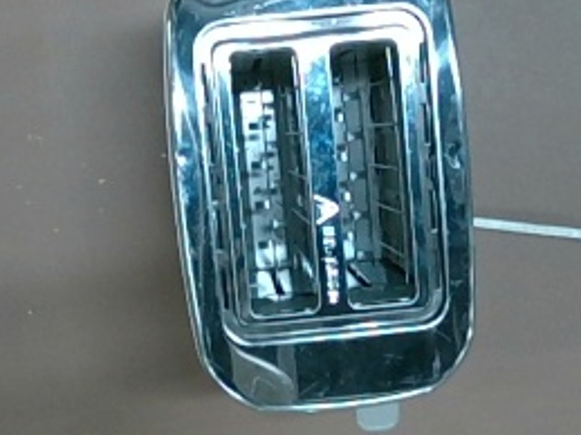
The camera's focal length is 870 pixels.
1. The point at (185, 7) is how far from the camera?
Around 43.9 centimetres.
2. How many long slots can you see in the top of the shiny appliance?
Two
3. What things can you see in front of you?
A shiny metal toaster and a pale cord on a brownish surface
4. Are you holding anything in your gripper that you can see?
No, nothing held is visible
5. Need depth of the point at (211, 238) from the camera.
Around 45.1 centimetres.
